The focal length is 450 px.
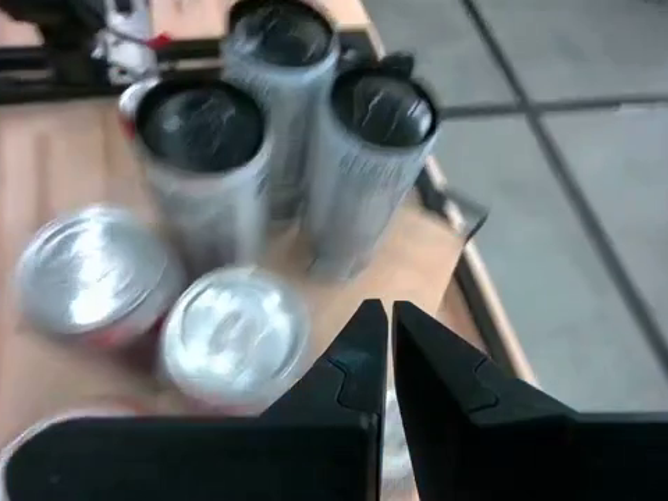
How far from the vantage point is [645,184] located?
173.8 cm

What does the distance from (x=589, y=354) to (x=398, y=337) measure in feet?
5.051

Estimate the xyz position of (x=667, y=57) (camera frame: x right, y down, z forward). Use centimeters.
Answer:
(166.4, -96.1, 214.5)

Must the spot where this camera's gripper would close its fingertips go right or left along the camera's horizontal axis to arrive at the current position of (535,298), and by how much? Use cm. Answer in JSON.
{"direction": "right", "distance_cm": 64.0}

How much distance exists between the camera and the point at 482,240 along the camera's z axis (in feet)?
4.964

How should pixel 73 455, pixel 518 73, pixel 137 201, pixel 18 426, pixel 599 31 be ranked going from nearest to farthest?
pixel 73 455 → pixel 18 426 → pixel 137 201 → pixel 518 73 → pixel 599 31

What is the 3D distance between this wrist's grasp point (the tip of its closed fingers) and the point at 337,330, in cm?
21.0

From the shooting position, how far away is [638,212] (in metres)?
1.665

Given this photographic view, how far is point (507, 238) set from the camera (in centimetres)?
152.9

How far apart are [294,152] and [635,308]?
1.623 m

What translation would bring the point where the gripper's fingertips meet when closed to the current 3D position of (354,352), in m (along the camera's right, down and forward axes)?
(-0.012, 0.000, -0.032)

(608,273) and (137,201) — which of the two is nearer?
(137,201)

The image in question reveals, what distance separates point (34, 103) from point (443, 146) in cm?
139.1

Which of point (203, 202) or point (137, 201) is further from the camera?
point (137, 201)

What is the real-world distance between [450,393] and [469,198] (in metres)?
1.605

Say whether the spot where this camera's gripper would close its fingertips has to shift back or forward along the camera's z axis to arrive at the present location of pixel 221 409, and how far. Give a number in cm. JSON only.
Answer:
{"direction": "forward", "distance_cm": 6.6}

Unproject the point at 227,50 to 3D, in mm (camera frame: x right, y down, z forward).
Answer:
(-48, -91, 206)

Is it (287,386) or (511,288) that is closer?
(287,386)

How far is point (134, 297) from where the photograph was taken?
183 millimetres

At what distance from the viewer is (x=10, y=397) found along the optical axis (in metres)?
0.395

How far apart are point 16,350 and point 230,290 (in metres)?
0.336

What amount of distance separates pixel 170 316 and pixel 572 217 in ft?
5.638

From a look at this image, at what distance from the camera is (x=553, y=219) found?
159.4cm

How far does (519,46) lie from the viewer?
2.019 m

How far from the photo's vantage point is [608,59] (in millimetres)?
2073

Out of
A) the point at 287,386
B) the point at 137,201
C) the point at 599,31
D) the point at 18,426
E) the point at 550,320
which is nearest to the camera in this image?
the point at 287,386

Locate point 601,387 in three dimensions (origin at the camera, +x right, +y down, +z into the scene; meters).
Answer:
(0.818, 0.418, 1.335)
